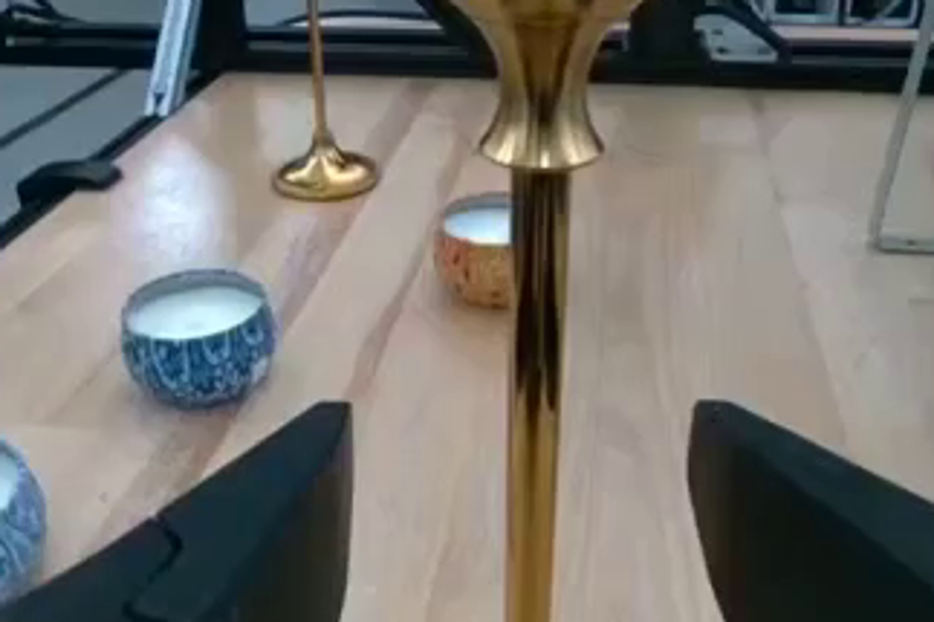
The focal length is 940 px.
the blue-patterned candle tin at 200,371 forward separation from the jaw tips along the approach axis = 23 cm
the blue-patterned candle tin at 200,371 side relative to gripper (left/right) = left
